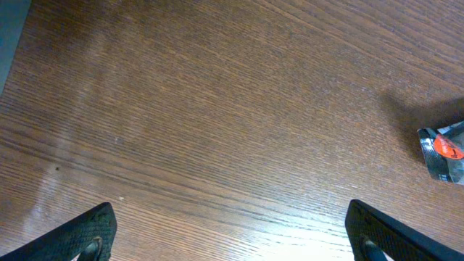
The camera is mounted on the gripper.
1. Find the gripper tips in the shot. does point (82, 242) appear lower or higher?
lower
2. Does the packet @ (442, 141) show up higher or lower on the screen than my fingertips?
higher
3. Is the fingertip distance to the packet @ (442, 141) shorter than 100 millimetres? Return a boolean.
false
